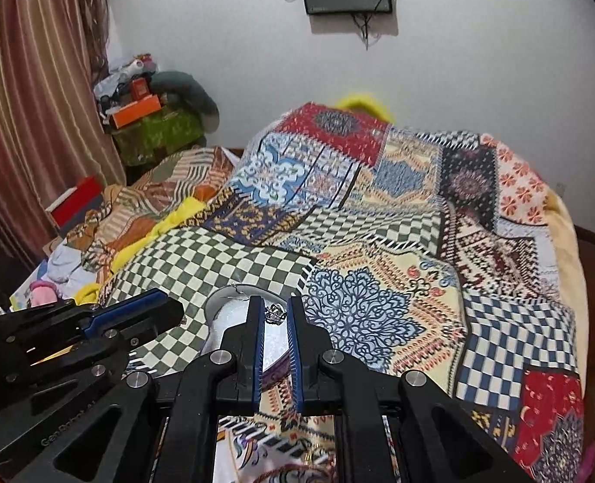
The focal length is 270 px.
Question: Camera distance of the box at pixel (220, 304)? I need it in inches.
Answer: 9.8in

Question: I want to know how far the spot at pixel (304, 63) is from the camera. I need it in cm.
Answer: 114.3cm

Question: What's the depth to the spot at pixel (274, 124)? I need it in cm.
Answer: 60.8cm

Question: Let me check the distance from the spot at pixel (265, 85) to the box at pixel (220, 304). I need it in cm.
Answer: 140.3cm

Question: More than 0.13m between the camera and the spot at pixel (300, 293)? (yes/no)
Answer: Yes

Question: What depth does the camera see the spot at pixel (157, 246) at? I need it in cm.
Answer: 33.0cm

